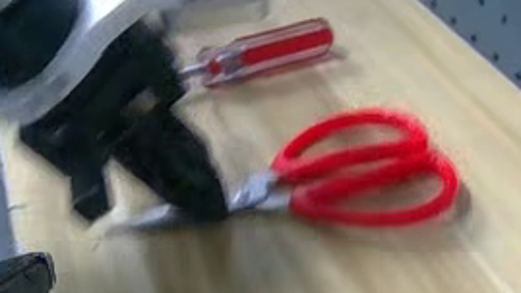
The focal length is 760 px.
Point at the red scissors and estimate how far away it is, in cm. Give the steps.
Pixel: (314, 189)
Edge pixels: (273, 159), (458, 175)
Span in pixels = sqrt((458 - 273)^2 + (175 - 159)^2) = 186 px
Actual span: about 9.0 cm
Depth = focal length * actual span / span in pixels = 760 * 9.0 / 186 = 36.8 cm
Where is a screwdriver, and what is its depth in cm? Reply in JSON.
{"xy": [297, 45], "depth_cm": 44.4}
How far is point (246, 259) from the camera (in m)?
0.344
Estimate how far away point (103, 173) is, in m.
0.307
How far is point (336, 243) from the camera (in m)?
0.352
